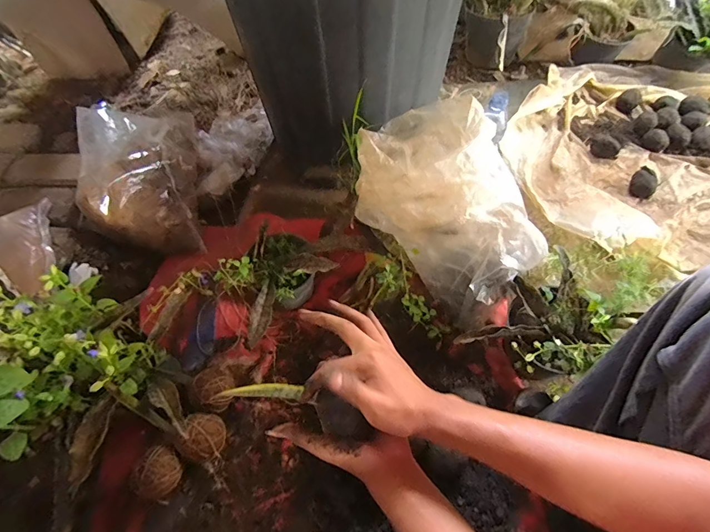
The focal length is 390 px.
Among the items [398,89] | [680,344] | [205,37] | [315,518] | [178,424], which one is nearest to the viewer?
[680,344]

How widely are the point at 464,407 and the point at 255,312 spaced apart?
1.244ft

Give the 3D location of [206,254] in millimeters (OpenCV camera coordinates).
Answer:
(-308, -24, 807)

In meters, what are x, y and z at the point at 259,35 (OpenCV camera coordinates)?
(-0.157, -0.379, 0.638)

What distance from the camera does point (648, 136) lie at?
0.929 m

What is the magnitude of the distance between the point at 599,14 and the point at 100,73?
4.675 feet

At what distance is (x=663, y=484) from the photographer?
288 millimetres

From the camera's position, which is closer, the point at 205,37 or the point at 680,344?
the point at 680,344

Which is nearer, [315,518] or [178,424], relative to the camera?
[178,424]

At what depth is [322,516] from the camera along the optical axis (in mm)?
587

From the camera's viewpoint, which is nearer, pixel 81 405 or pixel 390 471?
pixel 390 471

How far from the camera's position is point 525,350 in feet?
1.973

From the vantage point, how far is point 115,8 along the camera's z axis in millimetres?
1070

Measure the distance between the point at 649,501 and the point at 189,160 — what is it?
35.83 inches

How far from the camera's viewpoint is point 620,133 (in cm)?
94.1

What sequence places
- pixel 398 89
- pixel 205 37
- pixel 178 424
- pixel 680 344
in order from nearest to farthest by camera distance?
pixel 680 344, pixel 178 424, pixel 398 89, pixel 205 37

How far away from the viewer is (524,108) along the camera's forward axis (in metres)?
1.012

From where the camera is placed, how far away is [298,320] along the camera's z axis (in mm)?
742

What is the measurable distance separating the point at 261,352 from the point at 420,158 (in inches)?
17.79

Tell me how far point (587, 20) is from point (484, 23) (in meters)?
0.274

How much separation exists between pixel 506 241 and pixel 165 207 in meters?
0.661

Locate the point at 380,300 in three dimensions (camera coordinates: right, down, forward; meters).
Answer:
(0.050, 0.067, 0.756)

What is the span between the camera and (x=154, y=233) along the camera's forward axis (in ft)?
2.583
